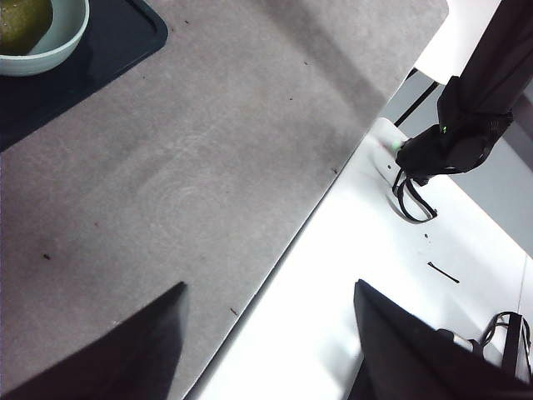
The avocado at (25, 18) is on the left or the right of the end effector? left
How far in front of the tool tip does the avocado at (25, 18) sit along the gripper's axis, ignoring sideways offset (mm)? about 227 mm
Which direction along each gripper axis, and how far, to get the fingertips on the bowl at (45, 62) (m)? left by 0.180 m / up by 0.069 m / forward by 0.213 m
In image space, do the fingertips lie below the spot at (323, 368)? no
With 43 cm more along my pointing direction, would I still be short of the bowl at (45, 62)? no
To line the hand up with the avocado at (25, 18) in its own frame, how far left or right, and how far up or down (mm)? left by 198 mm / up by 102 mm
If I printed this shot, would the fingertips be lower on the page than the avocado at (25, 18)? yes
